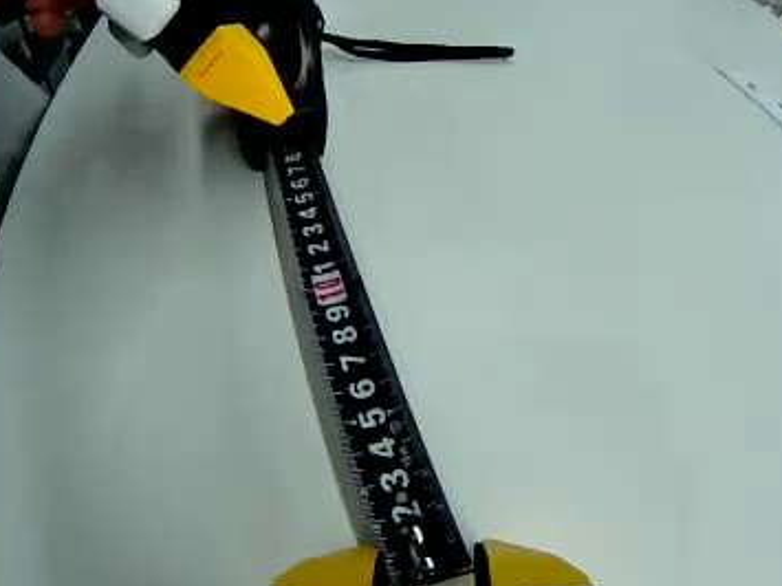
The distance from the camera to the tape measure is 12.7 centimeters.
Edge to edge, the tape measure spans 2.7 centimeters.
